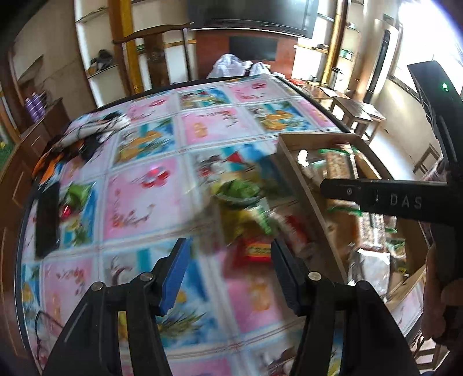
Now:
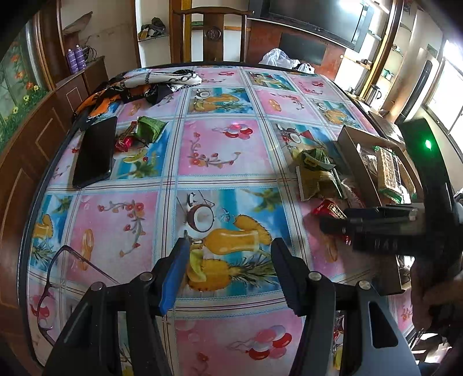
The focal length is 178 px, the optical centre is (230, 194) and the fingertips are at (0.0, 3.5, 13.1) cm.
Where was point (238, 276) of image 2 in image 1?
[160, 332]
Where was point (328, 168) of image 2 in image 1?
[249, 203]
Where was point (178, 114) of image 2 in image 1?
[105, 170]
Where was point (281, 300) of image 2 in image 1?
[203, 353]
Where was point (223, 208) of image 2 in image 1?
[141, 269]
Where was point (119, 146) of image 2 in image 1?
[61, 215]
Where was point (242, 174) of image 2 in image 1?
[155, 230]
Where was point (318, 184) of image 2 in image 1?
[239, 225]
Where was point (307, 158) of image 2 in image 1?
[220, 198]
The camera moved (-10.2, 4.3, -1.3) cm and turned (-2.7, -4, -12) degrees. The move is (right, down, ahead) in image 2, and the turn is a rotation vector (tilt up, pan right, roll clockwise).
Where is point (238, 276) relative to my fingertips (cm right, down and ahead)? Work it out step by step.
Match in image 1: (160, 332)
Lens distortion: too large to triangulate
Depth by eye ≈ 16.5 cm
Right of the camera ≈ 0.8 cm
Down from the camera ≈ 8.1 cm
Offset = (right, down, depth) - fingertips = (0.8, 8.1, 16.5) - (0.0, 3.5, 13.1) = (0.8, 4.6, 3.4) cm
If I closed now, would that point be between the fingertips? no
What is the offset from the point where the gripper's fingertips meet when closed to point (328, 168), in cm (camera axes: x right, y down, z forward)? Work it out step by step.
Match in image 1: (249, 203)
Lens distortion: too large to triangulate
Depth by eye ≈ 22.2 cm
Right of the camera ≈ 13.8 cm
Down from the camera ≈ -3.7 cm
Offset = (right, down, depth) - fingertips = (13.8, -3.7, 22.2) - (0.0, 3.5, 13.1) = (13.8, -7.2, 9.1) cm
If I closed now, would that point be between the fingertips? no
